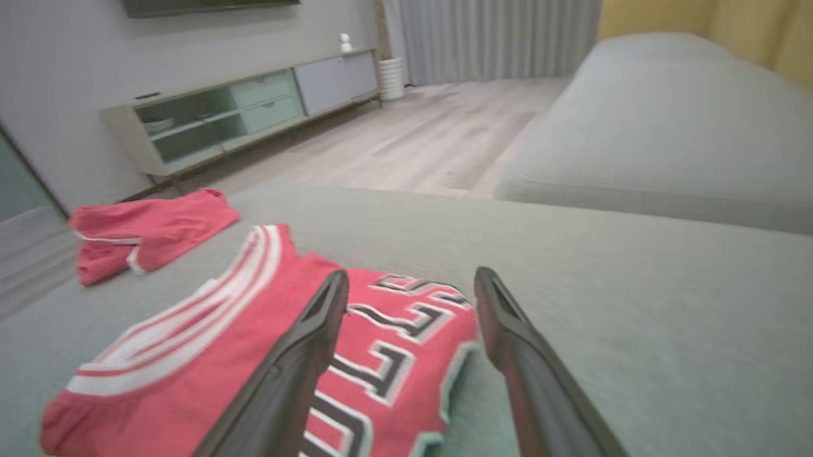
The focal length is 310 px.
the shorts max extent = 18.0 cm
